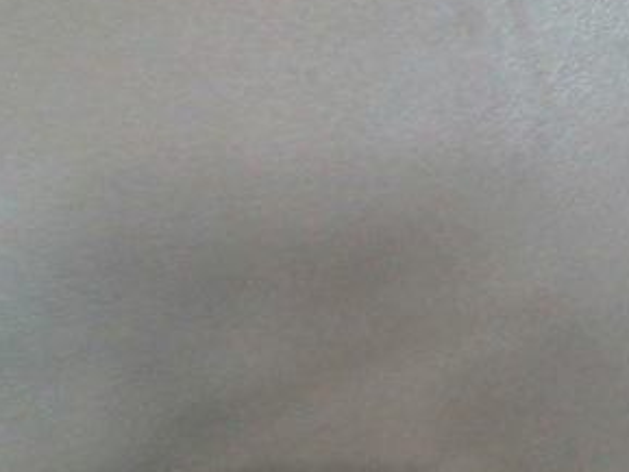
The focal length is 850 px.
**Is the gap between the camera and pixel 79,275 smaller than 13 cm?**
nope

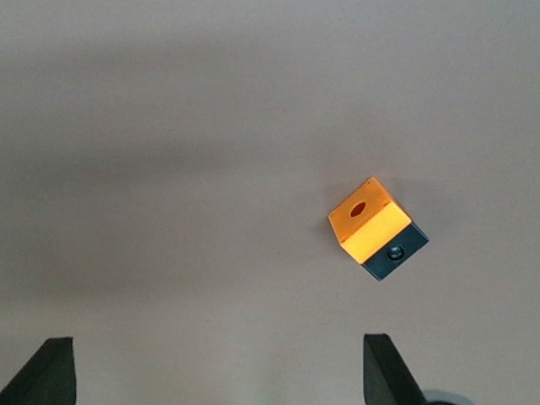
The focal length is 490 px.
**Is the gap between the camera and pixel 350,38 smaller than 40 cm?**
nope

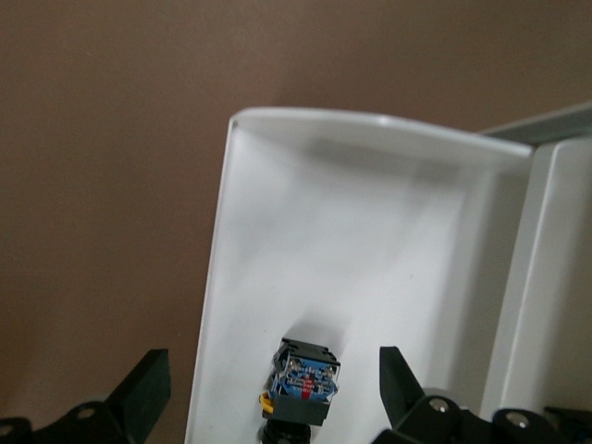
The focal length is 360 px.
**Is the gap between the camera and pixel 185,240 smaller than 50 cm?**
yep

